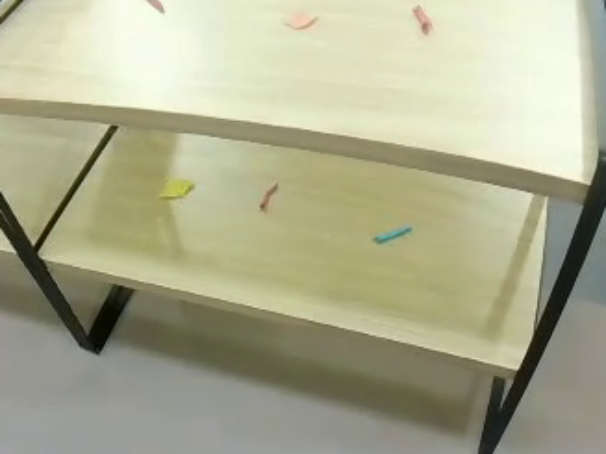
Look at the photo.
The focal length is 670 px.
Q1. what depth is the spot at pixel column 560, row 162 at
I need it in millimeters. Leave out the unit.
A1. 313

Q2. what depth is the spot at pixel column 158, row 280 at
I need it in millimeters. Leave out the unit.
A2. 505

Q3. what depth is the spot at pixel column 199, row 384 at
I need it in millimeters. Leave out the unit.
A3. 623

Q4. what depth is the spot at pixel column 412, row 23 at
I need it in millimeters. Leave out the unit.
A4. 390

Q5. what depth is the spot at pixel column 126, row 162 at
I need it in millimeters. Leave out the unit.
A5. 598

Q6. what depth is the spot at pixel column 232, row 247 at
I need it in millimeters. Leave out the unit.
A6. 521

